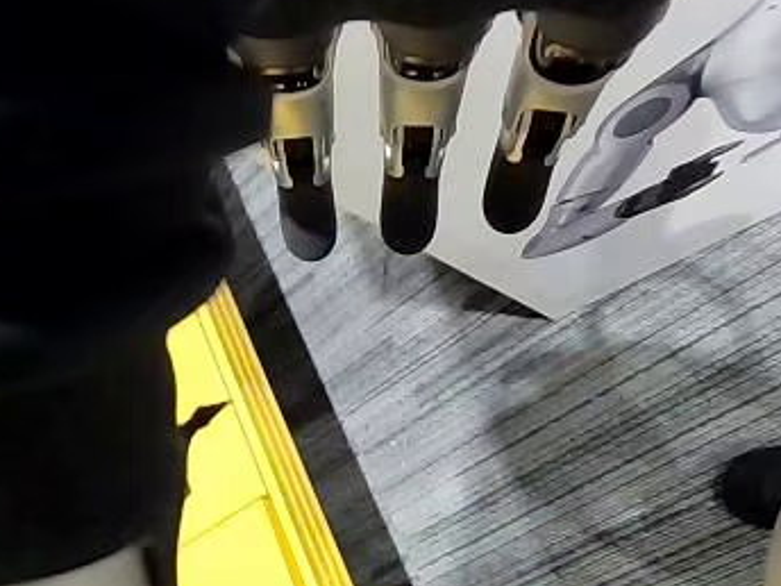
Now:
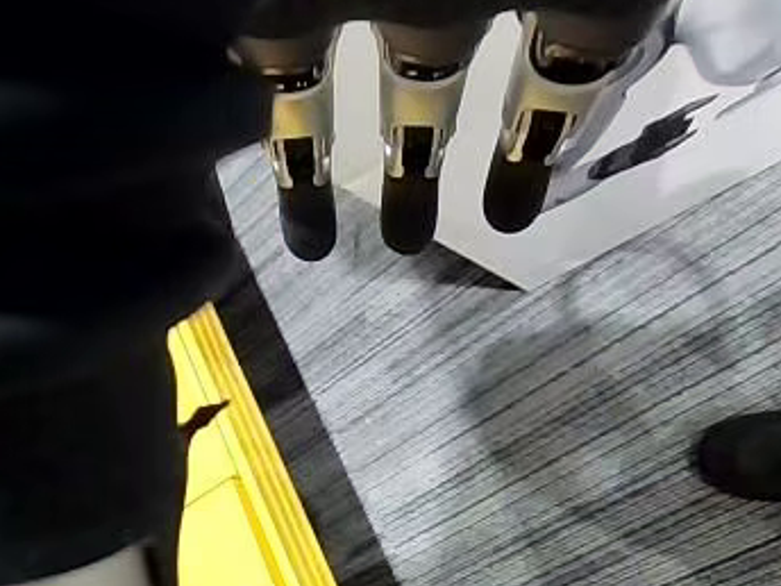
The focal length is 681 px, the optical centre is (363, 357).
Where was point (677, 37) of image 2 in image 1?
[703, 91]
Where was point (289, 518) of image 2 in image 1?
[316, 537]
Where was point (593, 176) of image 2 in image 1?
[620, 214]
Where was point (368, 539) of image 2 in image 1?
[392, 560]
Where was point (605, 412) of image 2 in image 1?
[629, 440]
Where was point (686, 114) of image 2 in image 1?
[712, 158]
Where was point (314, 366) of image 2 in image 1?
[341, 388]
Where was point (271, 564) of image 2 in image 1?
[300, 585]
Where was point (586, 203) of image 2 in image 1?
[612, 238]
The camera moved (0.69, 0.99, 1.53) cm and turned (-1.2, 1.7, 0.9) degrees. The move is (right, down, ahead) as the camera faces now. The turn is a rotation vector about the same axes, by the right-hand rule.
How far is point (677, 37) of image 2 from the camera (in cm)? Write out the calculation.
Match in image 1: (703, 91)
Lens distortion: small
With the camera's turn undone = (703, 91) rotated by (1.2, -1.7, -0.9) degrees = (677, 73)
Shift in y = 73 - 37 = 36 px
Pixels from centre = 73 - 357 = -284 px
Depth = (focal length * move down - pixels from centre * move ahead) / shift = (681 * 0.99 - (-284) * 1.53) / 36 = (674.19 - (-434.52)) / 36 = 1108.71 / 36 = 30.8 cm
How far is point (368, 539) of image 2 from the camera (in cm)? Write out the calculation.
Match in image 1: (392, 560)
Lens distortion: small
With the camera's turn undone = (392, 560) rotated by (1.2, -1.7, -0.9) degrees = (375, 544)
Shift in x = 375 - 368 = 7 px, too small to triangulate
Estimated depth ≈ 66.2 cm
